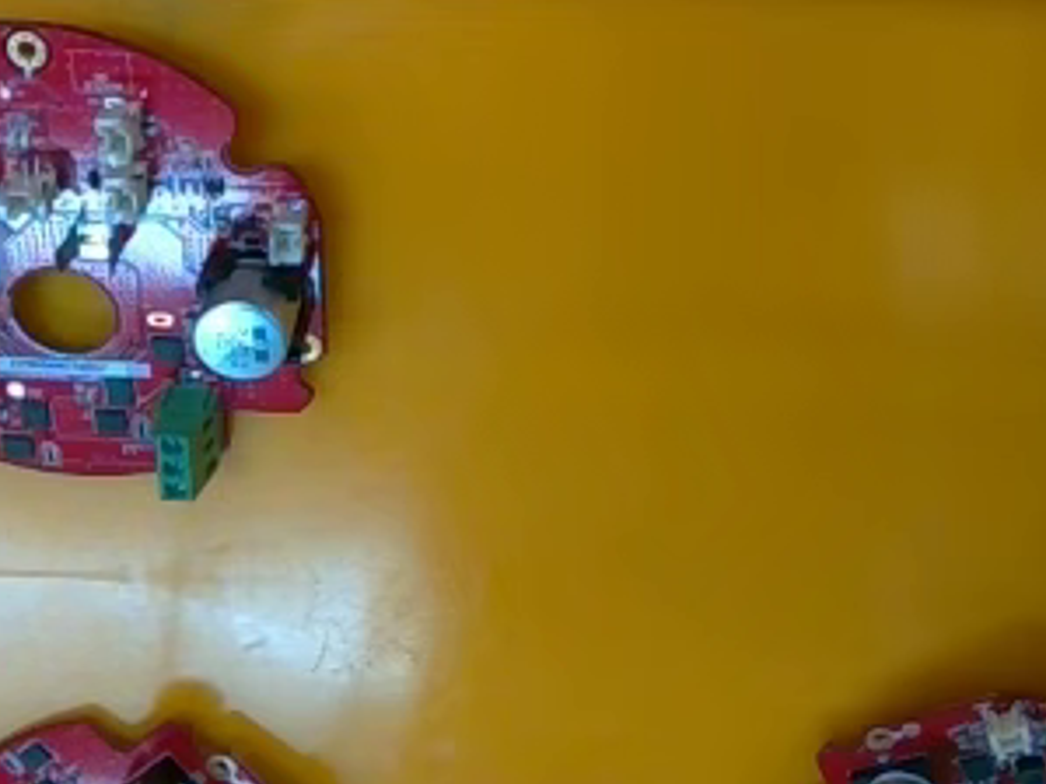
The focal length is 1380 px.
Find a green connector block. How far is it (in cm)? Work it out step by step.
Pixel: (187, 428)
Edge pixels: (187, 383), (187, 498)
Size in pixels = 498 - 383 = 115 px
True size ≈ 2.0 cm
Depth = focal length * true size / size in pixels = 1380 * 2.0 / 115 = 24.0 cm
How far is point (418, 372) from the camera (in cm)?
25.7
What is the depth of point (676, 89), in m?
0.24
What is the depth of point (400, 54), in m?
0.23
